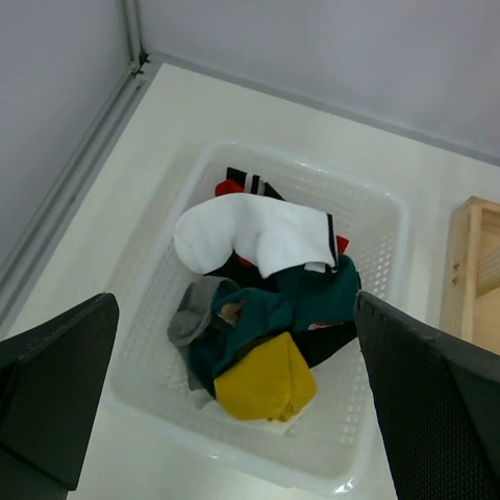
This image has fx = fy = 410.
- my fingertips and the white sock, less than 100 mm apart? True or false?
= false
